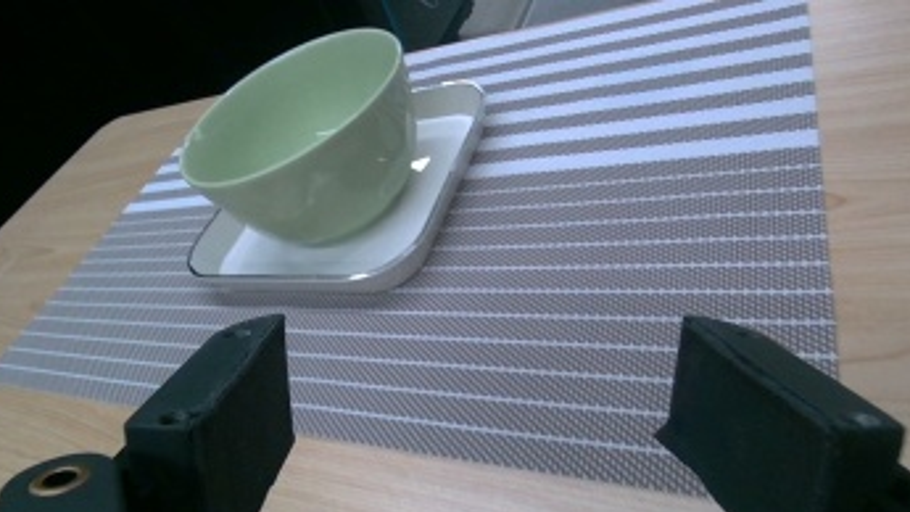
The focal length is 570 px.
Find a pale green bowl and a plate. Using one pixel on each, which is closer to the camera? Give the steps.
Pale green bowl: at (346, 135), depth ≈ 24.1 cm
Plate: at (243, 257), depth ≈ 32.8 cm
Depths: 24.1 < 32.8
Answer: pale green bowl
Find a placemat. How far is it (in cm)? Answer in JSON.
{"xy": [634, 217], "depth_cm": 23.9}
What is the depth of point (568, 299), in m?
0.225
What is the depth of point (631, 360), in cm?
19.8
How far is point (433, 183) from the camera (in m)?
0.303
